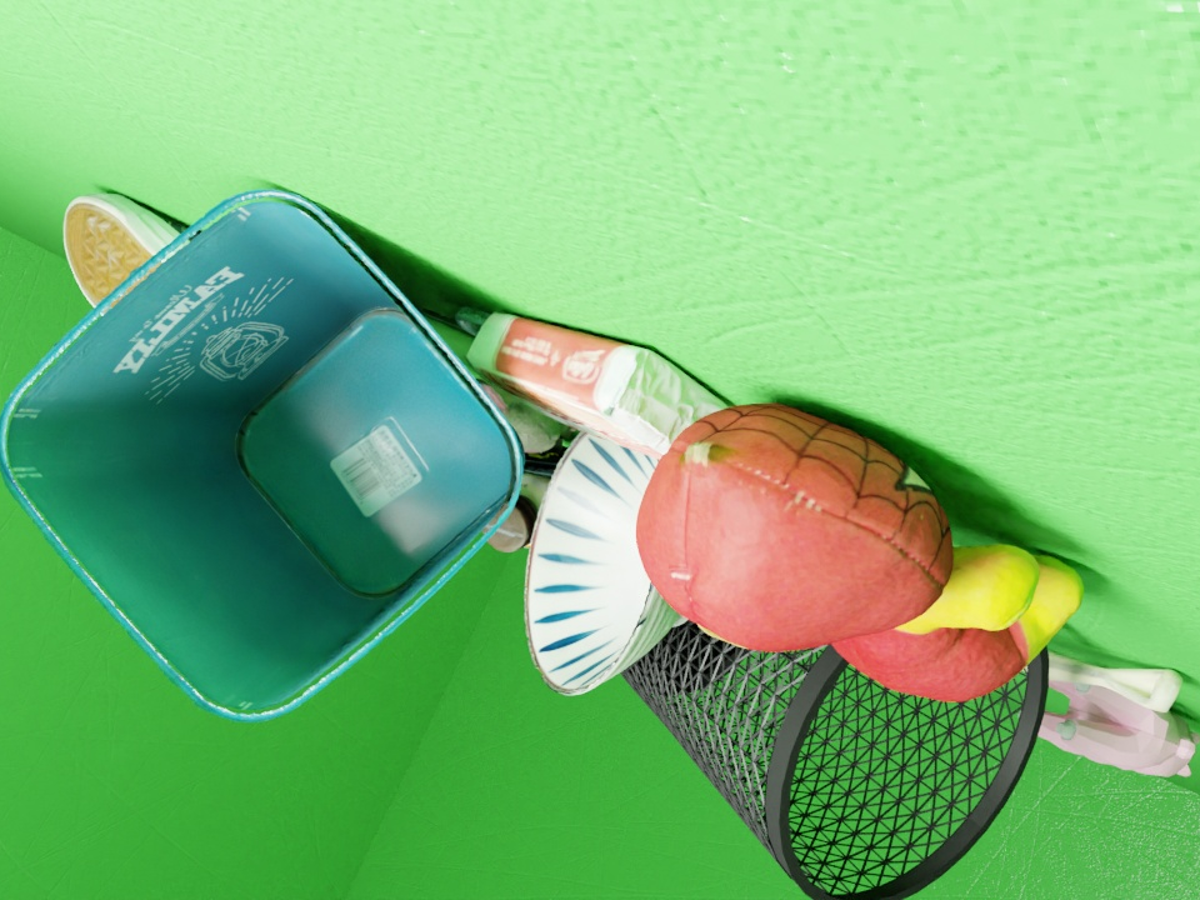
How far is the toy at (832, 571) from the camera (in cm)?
49.1
